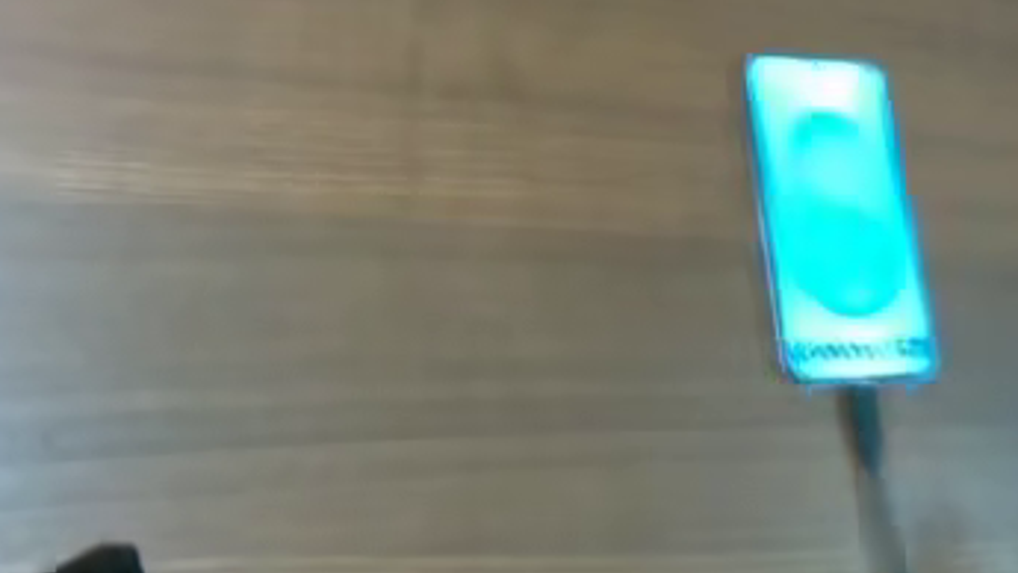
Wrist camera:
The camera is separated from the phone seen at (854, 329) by 398 millimeters.
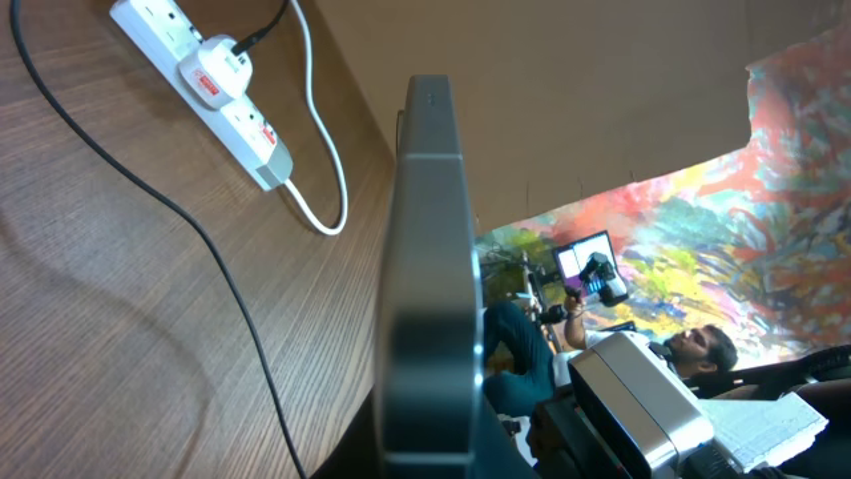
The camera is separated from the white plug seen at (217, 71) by 369 millimeters.
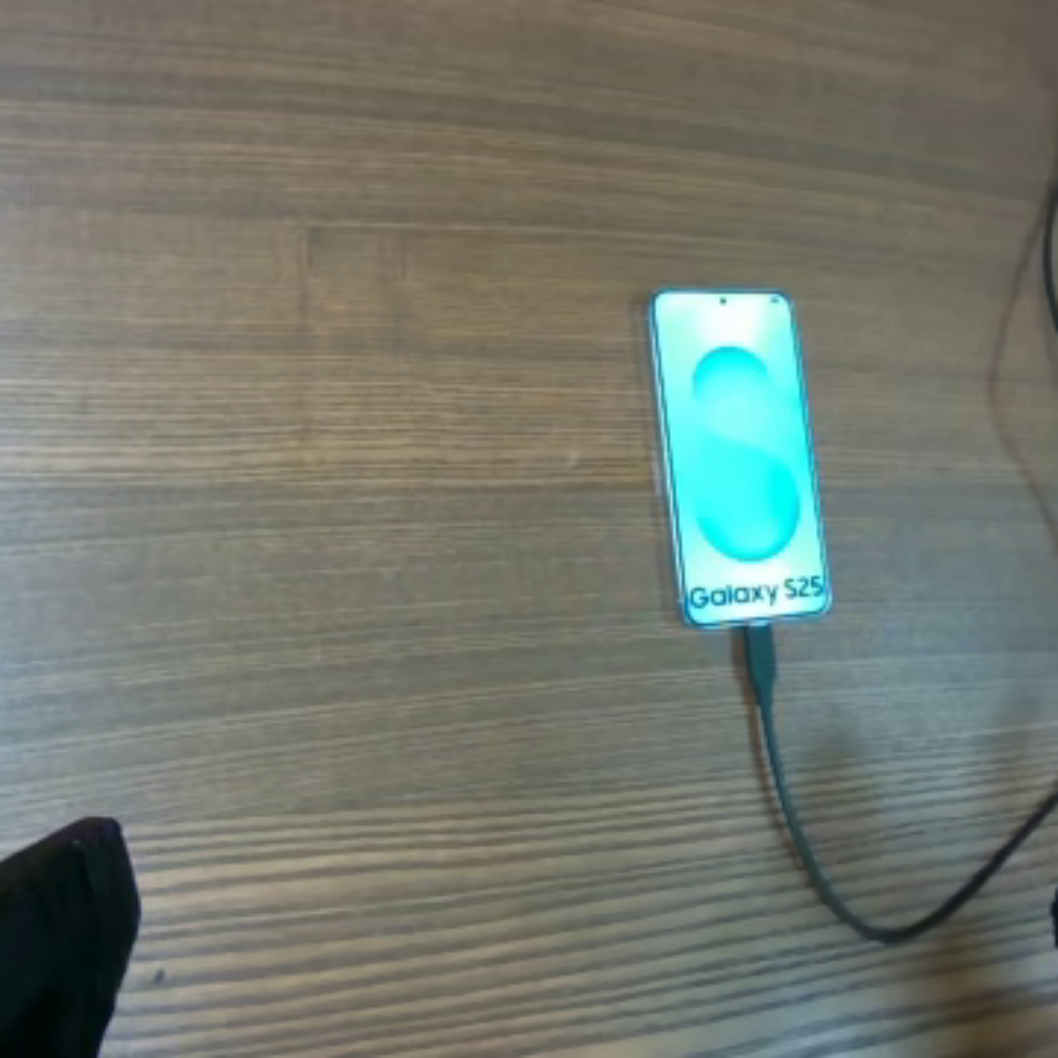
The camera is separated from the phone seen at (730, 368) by 416 millimeters.
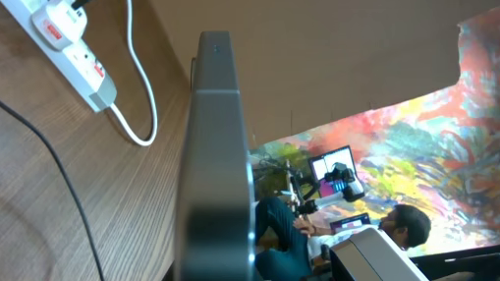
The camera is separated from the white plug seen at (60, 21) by 362 millimeters.
